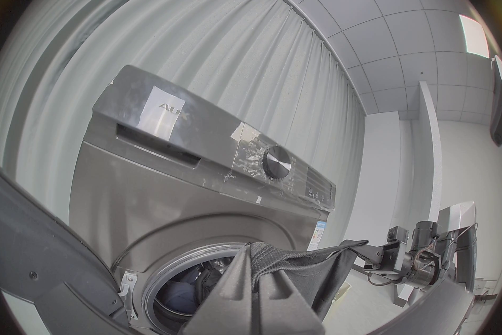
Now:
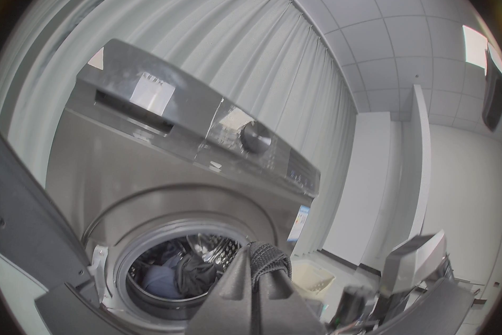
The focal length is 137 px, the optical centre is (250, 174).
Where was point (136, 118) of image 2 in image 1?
[159, 151]
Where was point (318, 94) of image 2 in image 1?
[325, 101]
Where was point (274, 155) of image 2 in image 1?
[294, 177]
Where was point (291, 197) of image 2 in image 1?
[309, 214]
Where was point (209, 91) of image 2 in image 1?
[229, 119]
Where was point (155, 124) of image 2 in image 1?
[177, 155]
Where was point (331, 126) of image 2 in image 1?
[341, 132]
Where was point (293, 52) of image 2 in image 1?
[298, 61]
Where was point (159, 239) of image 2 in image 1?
[187, 265]
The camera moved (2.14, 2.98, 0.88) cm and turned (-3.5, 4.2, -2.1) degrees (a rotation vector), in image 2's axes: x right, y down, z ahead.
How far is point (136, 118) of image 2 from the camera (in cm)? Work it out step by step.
Match in image 1: (159, 151)
Lens distortion: too large to triangulate
Depth: about 13.7 cm
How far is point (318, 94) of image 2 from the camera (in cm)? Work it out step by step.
Match in image 1: (325, 101)
Lens distortion: too large to triangulate
Depth: about 132.5 cm
